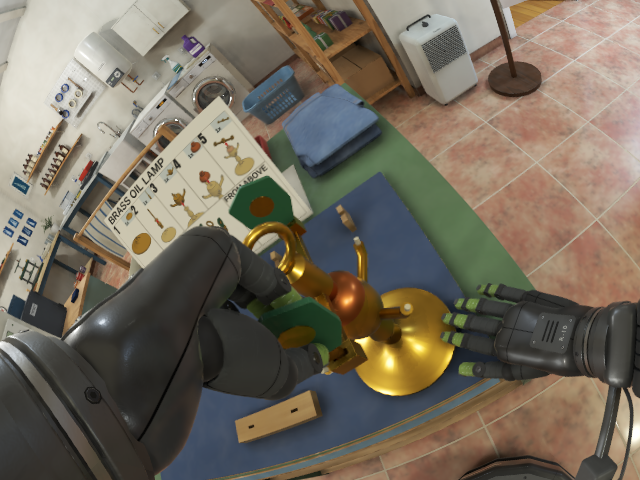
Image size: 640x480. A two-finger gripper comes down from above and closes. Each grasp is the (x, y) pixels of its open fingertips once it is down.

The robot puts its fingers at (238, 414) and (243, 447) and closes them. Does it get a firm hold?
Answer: No

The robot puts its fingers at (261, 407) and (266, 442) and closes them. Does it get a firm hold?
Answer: Yes

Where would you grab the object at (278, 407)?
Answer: [[273, 401], [281, 438]]

